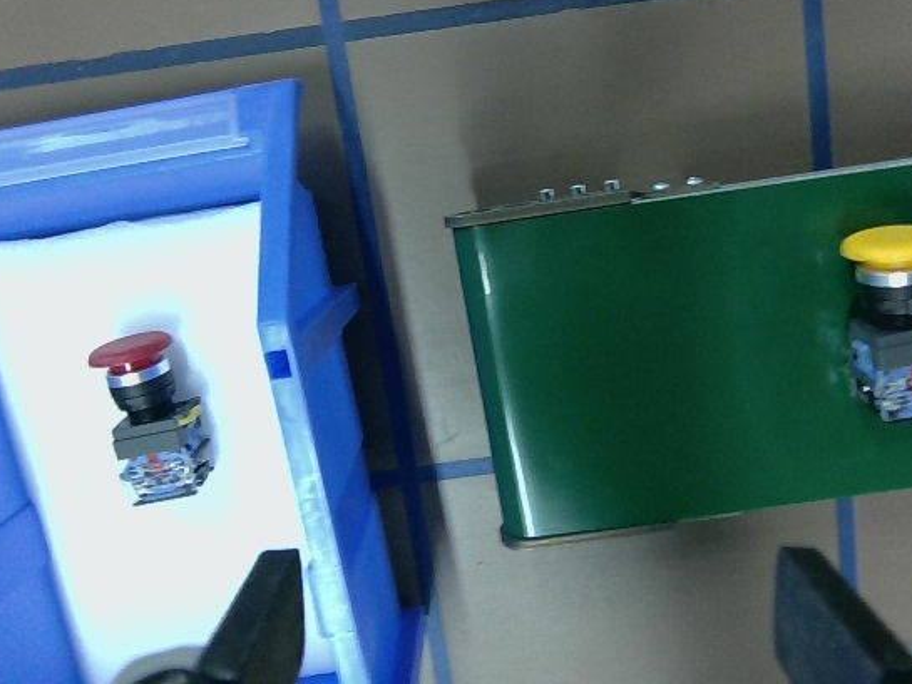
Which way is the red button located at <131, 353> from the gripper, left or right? left
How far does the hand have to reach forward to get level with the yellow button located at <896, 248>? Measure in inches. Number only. 6.8
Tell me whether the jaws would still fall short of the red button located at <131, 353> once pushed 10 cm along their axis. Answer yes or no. yes
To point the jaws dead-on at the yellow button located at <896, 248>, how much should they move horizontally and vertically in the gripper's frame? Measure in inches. right: 6.2 and up: 2.1
